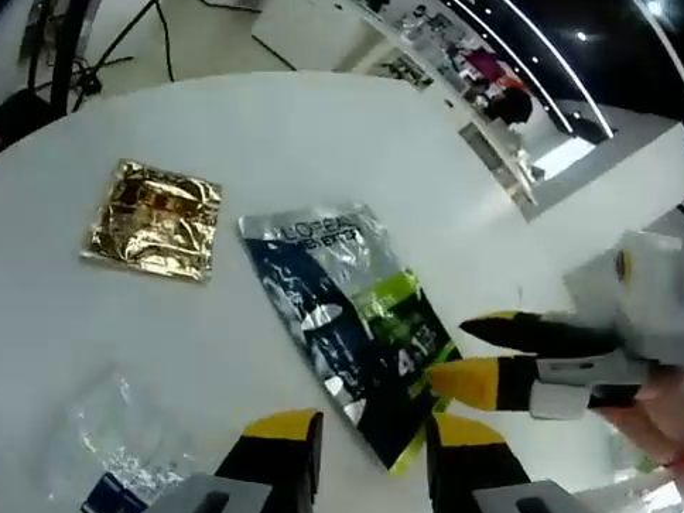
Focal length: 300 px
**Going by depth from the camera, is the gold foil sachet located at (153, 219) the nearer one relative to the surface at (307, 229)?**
Yes

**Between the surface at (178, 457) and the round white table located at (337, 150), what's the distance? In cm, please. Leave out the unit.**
25.0

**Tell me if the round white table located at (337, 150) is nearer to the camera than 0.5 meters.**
Yes

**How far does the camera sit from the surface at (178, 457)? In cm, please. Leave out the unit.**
7.8

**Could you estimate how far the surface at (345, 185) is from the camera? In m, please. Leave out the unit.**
0.234

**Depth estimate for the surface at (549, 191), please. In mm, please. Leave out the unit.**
2239

